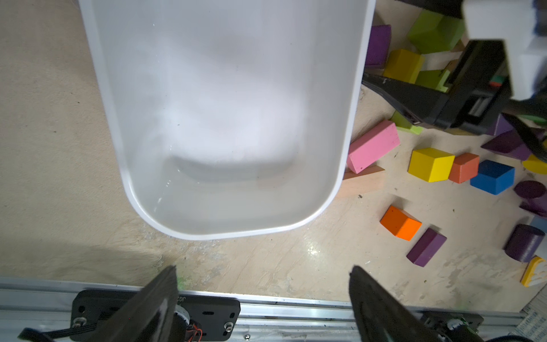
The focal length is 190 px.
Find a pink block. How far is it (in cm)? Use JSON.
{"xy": [379, 140], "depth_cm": 21.3}
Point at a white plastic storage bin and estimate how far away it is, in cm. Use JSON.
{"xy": [230, 82], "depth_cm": 17.5}
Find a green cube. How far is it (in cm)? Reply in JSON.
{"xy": [436, 33], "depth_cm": 17.3}
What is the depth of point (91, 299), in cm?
21.8
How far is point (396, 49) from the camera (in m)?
0.19
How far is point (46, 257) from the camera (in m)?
0.20
